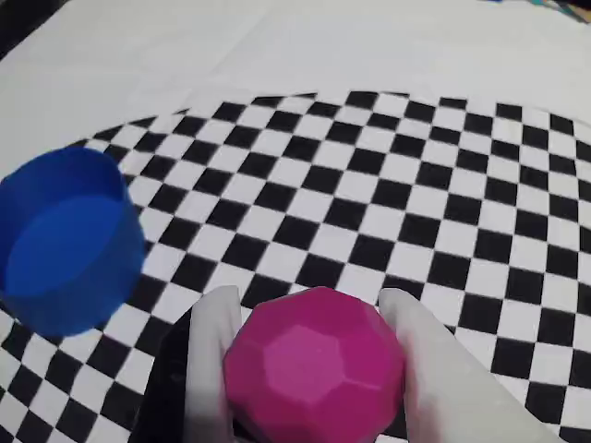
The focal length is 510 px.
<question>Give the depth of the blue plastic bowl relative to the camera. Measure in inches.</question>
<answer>10.3</answer>
